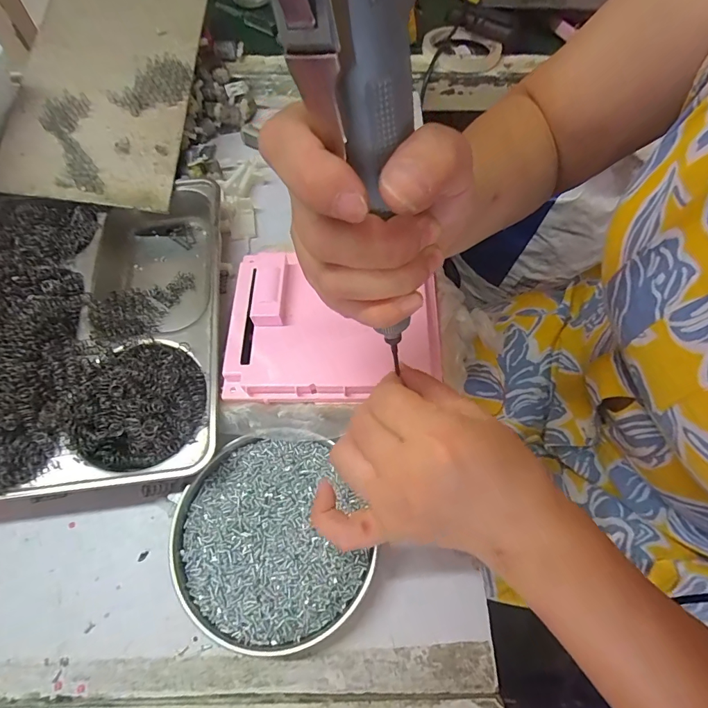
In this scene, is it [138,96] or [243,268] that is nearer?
[243,268]

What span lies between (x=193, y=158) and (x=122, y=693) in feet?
1.452

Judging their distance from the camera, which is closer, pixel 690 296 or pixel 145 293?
pixel 690 296

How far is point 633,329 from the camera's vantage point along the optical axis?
255mm

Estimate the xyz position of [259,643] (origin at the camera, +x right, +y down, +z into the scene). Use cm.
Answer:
(-5.7, 17.6, 25.3)

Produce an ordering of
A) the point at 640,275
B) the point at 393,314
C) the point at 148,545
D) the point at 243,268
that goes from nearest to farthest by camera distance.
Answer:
the point at 393,314
the point at 640,275
the point at 148,545
the point at 243,268

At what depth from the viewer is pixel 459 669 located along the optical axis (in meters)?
0.263

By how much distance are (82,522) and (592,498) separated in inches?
16.68

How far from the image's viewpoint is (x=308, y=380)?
0.296 meters

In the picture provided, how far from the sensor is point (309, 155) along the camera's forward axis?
0.134 metres

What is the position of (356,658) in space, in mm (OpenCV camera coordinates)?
(2, 195, 267)

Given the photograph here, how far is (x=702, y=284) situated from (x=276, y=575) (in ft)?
0.960

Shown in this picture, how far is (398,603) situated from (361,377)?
0.503 ft

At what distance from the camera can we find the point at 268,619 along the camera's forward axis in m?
0.258

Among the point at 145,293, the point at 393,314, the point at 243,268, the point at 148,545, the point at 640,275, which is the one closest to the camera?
the point at 393,314

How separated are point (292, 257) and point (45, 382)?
0.197 meters

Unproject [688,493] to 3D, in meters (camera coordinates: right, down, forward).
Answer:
(0.240, 0.100, 0.297)

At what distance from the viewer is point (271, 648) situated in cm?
25.1

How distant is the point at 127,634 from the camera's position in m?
0.272

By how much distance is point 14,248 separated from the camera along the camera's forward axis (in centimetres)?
35.1

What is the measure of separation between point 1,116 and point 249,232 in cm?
22.9

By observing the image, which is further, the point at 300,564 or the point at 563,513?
the point at 300,564

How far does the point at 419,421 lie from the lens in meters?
0.203
